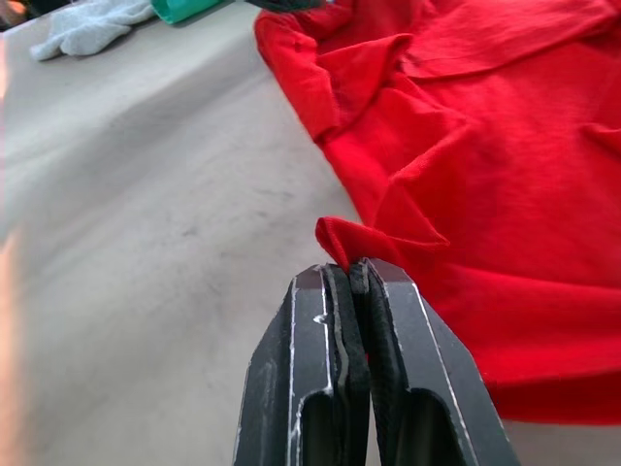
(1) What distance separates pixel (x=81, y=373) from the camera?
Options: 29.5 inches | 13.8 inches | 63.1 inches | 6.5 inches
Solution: 6.5 inches
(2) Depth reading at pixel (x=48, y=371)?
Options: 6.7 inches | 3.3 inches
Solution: 6.7 inches
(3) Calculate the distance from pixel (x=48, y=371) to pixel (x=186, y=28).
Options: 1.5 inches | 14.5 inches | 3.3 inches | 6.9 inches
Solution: 14.5 inches
